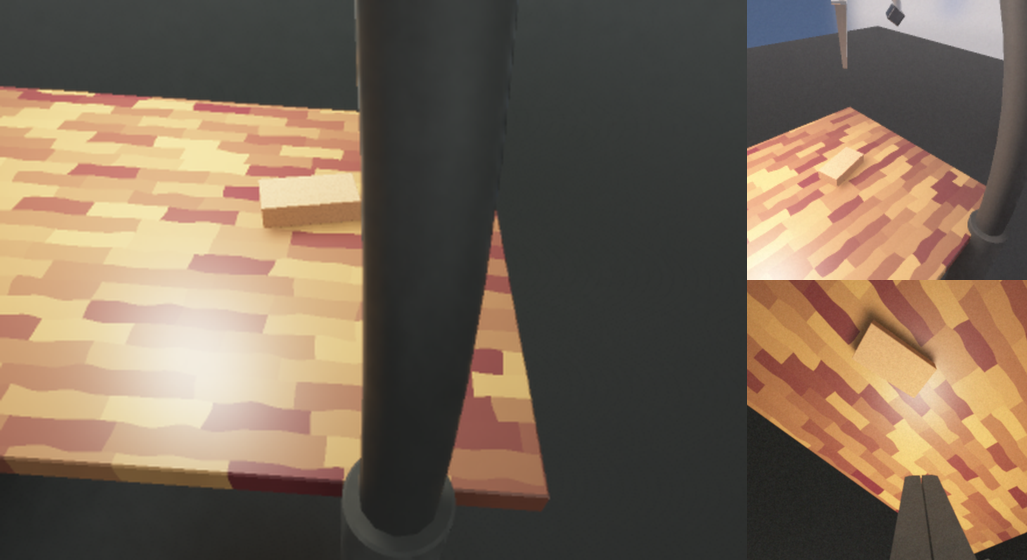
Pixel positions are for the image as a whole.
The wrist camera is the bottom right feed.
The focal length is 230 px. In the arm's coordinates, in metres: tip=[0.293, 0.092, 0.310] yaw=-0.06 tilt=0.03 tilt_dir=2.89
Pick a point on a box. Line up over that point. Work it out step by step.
Box: at (893, 360)
Going straight down, the gripper lands at: (909, 342)
Offset right in the image ≈ -0.025 m
Offset up in the image ≈ -0.020 m
Image right, in the arm's axes = (cos(yaw), sin(yaw)) = (cos(-0.06), sin(-0.06)) = (0.998, -0.060)
Image up, in the arm's axes = (-sin(yaw), cos(yaw)) = (0.060, 0.998)
Move = offset right × image right + offset up × image up = -0.025 × (0.998, -0.060) + (-0.020) × (0.060, 0.998) = (-0.026, -0.018) m
New position = tip + move = (0.293, 0.092) + (-0.026, -0.018) = (0.267, 0.074) m
Distance to move = √((-0.026)² + (-0.018)²) = 0.032 m
Lined up before moving (within 0.02 m)? 0.032 ≥ 0.02, so no
